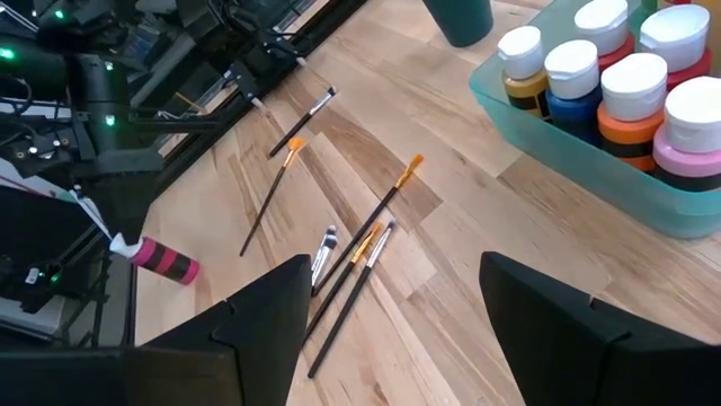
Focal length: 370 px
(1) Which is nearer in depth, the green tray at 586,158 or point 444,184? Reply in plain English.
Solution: Checking the green tray at 586,158 against point 444,184, the one with less depth is the green tray at 586,158.
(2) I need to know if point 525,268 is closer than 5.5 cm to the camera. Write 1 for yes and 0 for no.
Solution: 0
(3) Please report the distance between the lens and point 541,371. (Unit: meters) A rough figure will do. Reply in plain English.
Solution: Seen from the camera, point 541,371 lies at a depth of 0.08 m.
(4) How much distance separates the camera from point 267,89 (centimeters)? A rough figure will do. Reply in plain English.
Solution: Point 267,89 sits 65 cm from the camera.
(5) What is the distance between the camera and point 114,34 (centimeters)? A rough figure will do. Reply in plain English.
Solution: The camera is separated from point 114,34 by 38 cm.
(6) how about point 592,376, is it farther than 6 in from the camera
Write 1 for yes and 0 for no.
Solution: 0
